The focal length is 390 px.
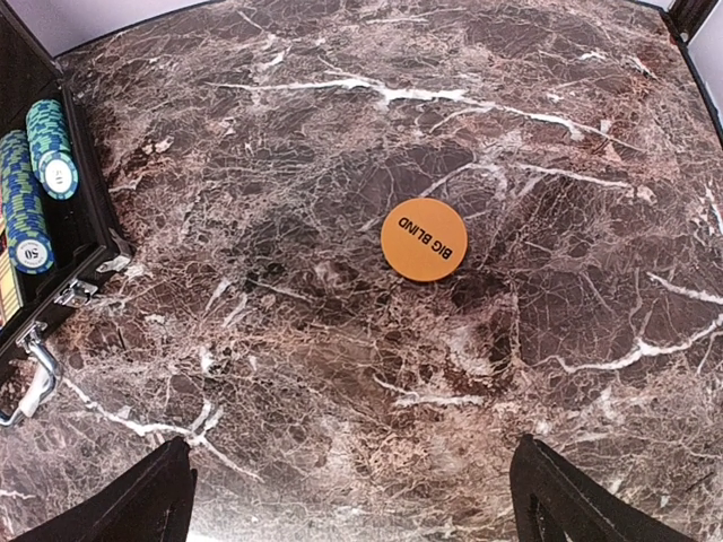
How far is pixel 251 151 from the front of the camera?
247 millimetres

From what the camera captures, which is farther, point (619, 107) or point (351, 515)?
point (619, 107)

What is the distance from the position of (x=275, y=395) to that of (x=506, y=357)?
0.427 feet

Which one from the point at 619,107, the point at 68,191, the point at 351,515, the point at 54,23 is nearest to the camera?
the point at 351,515

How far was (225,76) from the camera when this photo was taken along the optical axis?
0.269 m

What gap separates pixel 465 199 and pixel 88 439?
0.302 meters

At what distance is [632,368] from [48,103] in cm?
48.8

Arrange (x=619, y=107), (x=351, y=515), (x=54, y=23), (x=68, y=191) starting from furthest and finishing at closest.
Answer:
(x=54, y=23)
(x=68, y=191)
(x=619, y=107)
(x=351, y=515)

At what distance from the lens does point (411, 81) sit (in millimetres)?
245

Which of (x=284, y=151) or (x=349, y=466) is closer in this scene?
(x=349, y=466)

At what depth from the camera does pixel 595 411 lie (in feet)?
0.595

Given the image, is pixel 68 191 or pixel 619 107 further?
pixel 68 191

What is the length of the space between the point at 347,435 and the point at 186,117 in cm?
25.0

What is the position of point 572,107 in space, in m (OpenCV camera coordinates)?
(0.156, -0.116, 0.226)

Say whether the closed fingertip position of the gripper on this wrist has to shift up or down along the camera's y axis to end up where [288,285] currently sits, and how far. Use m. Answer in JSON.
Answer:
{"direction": "up", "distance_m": 0.044}

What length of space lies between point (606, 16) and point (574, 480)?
0.376m

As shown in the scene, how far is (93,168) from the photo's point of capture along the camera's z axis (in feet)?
0.805

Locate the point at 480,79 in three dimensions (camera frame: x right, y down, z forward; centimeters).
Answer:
(9.1, -13.5, 24.0)

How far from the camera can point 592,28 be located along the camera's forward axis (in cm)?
24.2

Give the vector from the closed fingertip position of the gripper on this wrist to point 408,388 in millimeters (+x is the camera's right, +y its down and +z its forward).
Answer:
(30, 11, 106)

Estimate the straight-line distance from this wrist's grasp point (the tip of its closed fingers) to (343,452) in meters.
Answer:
0.112

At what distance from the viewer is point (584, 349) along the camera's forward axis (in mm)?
191

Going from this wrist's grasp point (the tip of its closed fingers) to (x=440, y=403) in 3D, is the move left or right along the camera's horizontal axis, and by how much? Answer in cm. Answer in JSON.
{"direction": "right", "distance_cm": 4.7}

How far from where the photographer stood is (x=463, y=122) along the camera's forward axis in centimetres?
23.3

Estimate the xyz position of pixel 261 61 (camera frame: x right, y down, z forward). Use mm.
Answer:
(-70, -164, 268)

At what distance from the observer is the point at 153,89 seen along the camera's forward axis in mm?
278

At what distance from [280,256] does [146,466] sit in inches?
6.37
